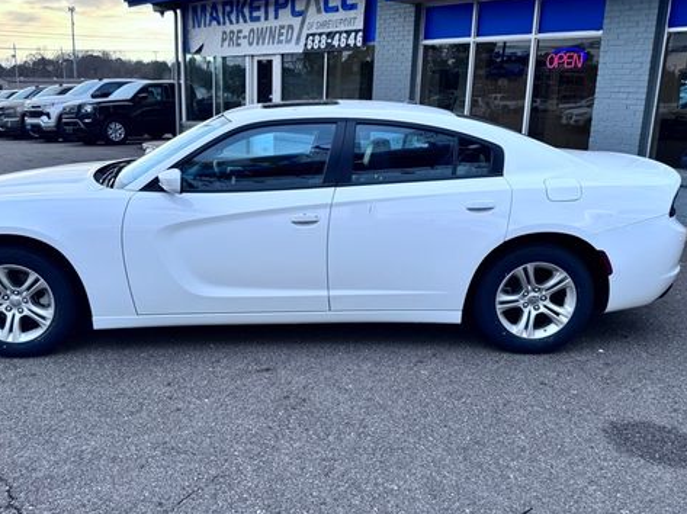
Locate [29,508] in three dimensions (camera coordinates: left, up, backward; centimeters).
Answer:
(131, -105, -273)

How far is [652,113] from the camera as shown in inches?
342

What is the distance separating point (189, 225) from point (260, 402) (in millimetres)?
1177

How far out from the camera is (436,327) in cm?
505

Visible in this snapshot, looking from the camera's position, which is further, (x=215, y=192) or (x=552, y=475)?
(x=215, y=192)

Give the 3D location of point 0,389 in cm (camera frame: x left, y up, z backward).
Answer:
(198, -77, -376)

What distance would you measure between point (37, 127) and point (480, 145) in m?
20.6

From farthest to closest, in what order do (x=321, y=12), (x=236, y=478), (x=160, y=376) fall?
(x=321, y=12) → (x=160, y=376) → (x=236, y=478)

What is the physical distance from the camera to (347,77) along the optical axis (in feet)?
43.4

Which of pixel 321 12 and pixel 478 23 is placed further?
pixel 321 12

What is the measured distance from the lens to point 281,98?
1516 cm

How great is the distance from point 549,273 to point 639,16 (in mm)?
5407

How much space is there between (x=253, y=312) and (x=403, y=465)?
5.02ft

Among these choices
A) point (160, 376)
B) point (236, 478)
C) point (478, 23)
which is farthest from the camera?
point (478, 23)

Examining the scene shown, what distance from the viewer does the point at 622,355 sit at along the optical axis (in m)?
4.62

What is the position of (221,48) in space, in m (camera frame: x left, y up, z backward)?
(3.02, 5.15, -16.34)

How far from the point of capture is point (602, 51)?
8864 millimetres

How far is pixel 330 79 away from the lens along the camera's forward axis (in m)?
13.7

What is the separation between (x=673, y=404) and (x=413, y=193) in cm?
190

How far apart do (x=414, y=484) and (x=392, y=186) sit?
1926 mm

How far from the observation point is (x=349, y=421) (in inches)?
140

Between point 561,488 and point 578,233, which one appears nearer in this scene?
point 561,488

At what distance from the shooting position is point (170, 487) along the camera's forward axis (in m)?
2.92
